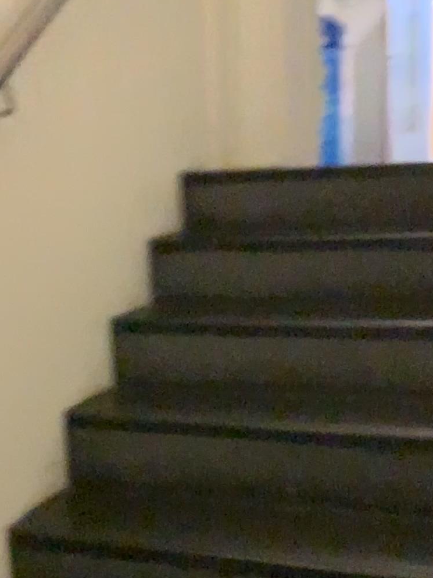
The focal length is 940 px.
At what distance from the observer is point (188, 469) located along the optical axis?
1.96 metres

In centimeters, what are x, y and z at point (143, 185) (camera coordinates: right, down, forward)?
(-20, -28, 265)

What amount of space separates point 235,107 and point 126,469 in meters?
1.35

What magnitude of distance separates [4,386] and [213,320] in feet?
2.17

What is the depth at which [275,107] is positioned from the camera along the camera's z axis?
9.65 ft

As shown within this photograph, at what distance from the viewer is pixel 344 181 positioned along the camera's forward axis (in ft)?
8.66

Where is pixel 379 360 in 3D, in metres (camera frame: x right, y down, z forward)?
(0.36, 0.16, 2.11)

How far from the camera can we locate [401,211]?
100 inches

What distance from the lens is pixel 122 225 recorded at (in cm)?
251

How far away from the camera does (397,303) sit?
2.31 meters

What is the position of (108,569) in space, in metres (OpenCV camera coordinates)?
(-0.20, 0.53, 1.75)

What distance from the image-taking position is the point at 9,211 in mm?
1897

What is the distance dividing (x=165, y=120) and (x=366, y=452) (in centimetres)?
133

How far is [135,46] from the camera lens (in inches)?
102

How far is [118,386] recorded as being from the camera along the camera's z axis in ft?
7.43
